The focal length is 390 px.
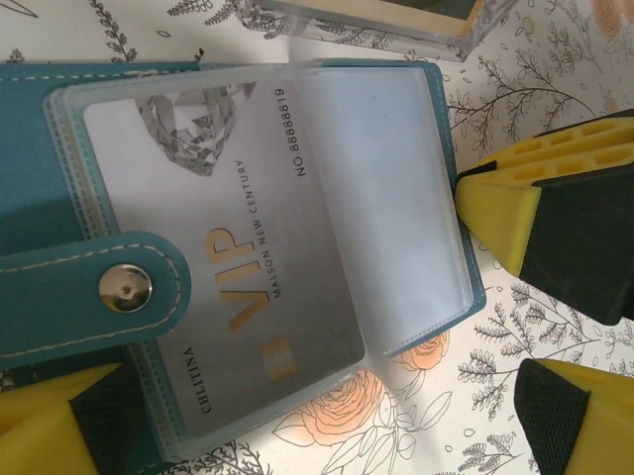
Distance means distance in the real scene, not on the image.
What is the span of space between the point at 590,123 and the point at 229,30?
13.8 cm

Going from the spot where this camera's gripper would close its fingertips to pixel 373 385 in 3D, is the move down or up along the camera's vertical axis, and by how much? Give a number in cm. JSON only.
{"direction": "down", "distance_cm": 1.9}

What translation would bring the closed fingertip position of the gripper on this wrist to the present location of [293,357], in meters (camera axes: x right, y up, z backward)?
(-0.009, 0.000, -0.016)

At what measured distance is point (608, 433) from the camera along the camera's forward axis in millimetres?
64

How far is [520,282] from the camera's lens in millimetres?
186

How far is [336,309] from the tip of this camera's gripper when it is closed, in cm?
2.7

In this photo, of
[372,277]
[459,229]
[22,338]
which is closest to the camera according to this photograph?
[22,338]

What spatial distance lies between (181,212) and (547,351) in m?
0.19

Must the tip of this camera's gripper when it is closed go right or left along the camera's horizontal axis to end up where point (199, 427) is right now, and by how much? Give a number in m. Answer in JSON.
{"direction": "left", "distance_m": 0.032}

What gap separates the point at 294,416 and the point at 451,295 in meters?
0.07

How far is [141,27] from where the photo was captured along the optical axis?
0.10m

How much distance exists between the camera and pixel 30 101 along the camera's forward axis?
0.277 ft

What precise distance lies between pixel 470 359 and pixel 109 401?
139 millimetres

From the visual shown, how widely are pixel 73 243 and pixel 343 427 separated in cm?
10.2

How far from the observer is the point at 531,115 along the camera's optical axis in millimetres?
198

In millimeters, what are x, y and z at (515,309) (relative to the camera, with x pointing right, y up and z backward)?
(93, -34, -183)

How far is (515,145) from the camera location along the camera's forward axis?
0.16m

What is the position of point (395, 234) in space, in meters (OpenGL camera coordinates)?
(0.026, 0.001, -0.131)

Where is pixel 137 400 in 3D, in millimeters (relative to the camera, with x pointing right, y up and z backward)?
(-44, -39, -92)

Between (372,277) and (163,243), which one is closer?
(163,243)

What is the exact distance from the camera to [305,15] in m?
0.12

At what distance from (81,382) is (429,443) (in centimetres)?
12.8

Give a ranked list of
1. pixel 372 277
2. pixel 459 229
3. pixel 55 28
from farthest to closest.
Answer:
1. pixel 459 229
2. pixel 372 277
3. pixel 55 28

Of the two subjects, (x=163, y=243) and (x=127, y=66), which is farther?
(x=127, y=66)

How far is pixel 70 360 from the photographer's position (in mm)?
88

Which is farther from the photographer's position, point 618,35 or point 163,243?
point 618,35

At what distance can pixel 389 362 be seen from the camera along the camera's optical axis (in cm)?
14.2
